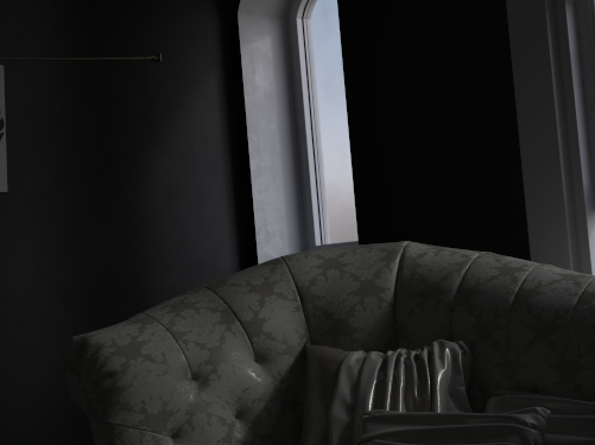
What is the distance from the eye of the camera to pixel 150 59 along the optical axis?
518 centimetres

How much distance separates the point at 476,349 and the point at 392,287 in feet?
1.20

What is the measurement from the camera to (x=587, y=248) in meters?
3.48

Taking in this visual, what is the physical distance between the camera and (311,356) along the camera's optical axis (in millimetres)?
3193

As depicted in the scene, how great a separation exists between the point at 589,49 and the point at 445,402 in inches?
53.2

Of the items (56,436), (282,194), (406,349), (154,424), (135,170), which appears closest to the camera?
(154,424)

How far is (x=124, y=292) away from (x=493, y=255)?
7.37 ft

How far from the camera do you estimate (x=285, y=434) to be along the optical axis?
10.4ft

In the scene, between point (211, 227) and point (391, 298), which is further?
point (211, 227)

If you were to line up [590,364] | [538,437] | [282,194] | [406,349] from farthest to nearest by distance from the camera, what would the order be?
[282,194]
[406,349]
[590,364]
[538,437]

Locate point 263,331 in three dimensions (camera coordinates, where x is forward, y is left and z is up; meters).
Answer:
(3.22, 0.10, -0.33)

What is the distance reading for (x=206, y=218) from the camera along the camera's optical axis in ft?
17.4

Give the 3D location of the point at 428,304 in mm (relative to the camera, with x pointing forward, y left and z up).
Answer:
(3208, -399, -250)

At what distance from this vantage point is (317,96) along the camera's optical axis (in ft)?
17.8

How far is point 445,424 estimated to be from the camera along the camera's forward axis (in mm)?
2683

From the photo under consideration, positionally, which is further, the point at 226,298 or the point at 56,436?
the point at 56,436

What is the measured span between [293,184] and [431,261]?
226cm

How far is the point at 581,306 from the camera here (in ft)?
9.40

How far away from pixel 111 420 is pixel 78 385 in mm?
199

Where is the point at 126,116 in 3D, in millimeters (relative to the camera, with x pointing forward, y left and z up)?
(5086, 819, 508)

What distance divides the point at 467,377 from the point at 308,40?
2.85m

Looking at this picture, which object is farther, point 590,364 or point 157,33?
point 157,33

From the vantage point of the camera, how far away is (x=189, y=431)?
9.92ft
